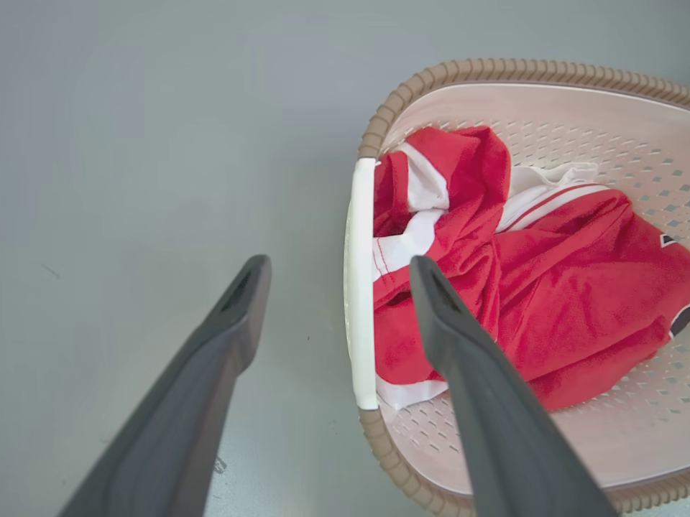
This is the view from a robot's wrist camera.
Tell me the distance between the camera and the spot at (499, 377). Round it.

About 7 cm from the camera.

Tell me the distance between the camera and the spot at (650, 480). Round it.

About 20 cm from the camera.

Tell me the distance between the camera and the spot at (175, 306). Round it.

About 27 cm from the camera.

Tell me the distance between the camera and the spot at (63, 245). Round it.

About 26 cm from the camera.

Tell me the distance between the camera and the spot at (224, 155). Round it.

About 28 cm from the camera.

